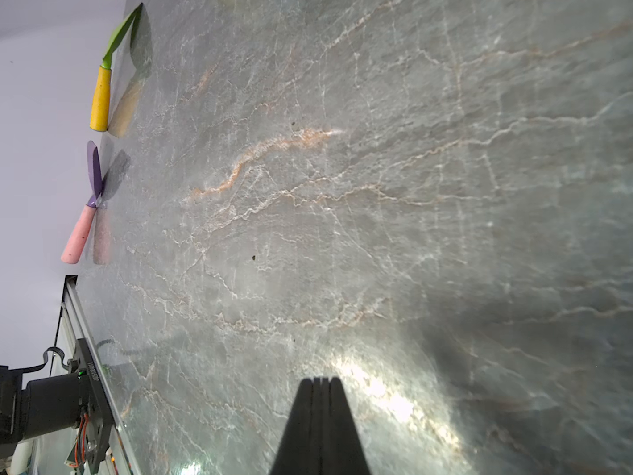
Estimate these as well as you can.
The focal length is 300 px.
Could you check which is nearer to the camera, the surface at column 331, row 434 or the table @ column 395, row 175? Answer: The surface at column 331, row 434
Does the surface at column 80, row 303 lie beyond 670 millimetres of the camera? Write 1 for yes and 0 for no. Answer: 0
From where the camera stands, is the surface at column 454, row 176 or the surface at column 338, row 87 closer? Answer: The surface at column 454, row 176
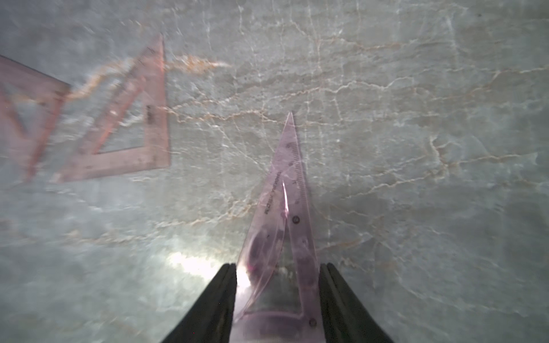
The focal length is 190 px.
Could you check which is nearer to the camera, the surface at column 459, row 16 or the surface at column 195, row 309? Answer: The surface at column 195, row 309
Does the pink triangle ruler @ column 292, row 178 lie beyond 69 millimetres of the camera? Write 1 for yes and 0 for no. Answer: 1
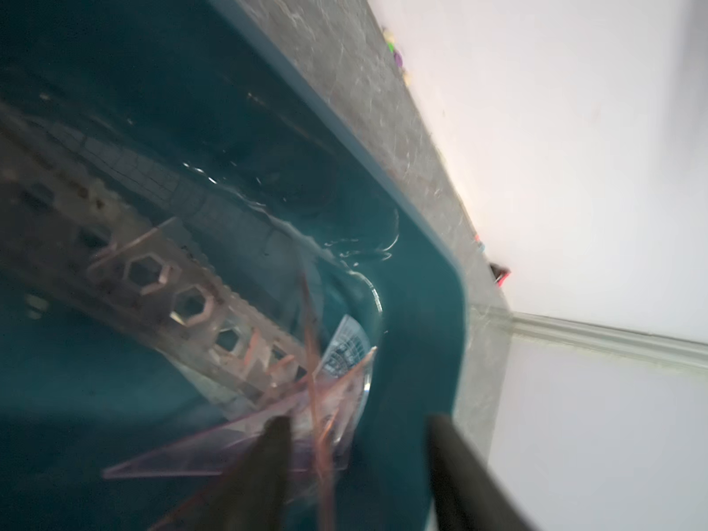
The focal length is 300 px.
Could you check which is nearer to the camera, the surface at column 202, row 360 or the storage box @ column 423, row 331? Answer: The surface at column 202, row 360
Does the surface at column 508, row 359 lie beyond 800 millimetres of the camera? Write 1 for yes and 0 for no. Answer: 0
